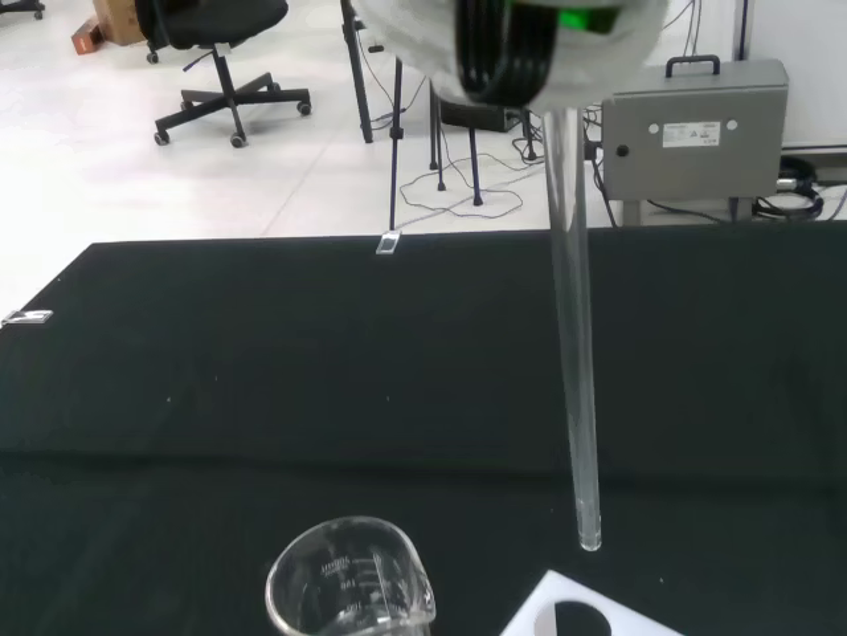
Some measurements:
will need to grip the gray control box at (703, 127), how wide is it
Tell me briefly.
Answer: Maybe 17.3 inches.
